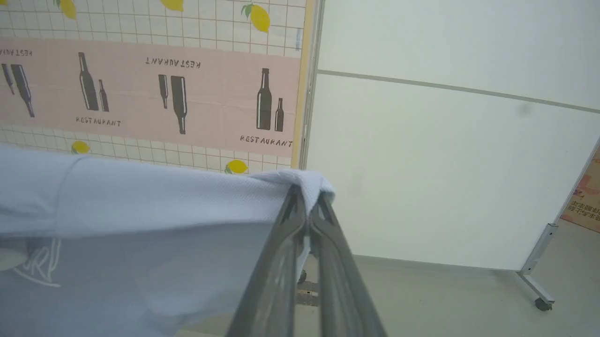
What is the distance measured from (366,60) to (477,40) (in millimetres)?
367

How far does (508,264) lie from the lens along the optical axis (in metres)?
1.153

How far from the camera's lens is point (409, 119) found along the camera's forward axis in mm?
877

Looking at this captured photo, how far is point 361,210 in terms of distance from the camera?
3.417 ft

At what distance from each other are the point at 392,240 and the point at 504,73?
80.0 cm

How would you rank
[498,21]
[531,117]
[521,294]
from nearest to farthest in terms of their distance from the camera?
[498,21] → [531,117] → [521,294]

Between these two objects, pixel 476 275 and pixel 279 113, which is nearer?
pixel 279 113

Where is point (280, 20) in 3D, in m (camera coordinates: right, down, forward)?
(-0.054, -0.399, 0.617)

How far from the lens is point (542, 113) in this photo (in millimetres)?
850

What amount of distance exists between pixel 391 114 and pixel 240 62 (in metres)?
0.569

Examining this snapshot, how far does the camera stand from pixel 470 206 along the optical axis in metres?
1.021

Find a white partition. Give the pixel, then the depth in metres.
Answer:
(445, 164), 0.946 metres

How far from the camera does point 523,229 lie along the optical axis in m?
1.067

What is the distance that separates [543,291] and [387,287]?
0.677 meters

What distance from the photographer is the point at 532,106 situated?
84.1 cm

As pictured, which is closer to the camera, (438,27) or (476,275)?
(438,27)

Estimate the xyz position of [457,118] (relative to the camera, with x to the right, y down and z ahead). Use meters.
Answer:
(0.596, -0.187, 0.869)

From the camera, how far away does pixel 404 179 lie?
0.976m
